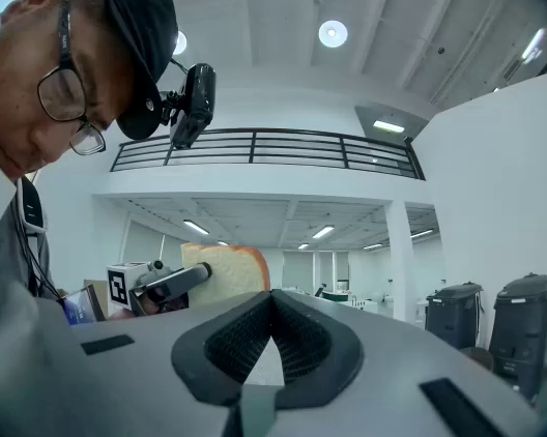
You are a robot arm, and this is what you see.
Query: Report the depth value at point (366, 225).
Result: Approximately 353.0 cm.
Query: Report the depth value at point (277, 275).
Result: Approximately 704.5 cm.
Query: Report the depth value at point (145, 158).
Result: Approximately 236.9 cm.
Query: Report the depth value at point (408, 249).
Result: Approximately 176.6 cm.
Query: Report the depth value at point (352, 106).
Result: Approximately 298.1 cm.
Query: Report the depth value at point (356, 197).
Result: Approximately 197.9 cm.
